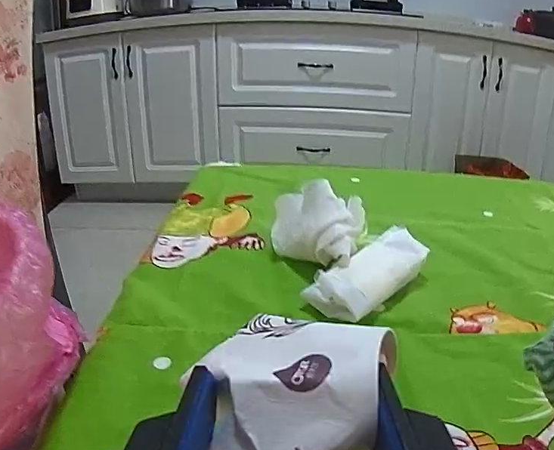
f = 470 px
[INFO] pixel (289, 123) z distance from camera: 1.75 m.
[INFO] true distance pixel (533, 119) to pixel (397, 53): 0.60 m.
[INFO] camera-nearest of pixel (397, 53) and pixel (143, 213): Pixel (397, 53).
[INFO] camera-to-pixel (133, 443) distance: 0.09 m.
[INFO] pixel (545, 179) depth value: 1.66 m.
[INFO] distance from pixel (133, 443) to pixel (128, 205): 2.00 m.
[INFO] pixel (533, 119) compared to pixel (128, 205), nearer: Pixel (533, 119).
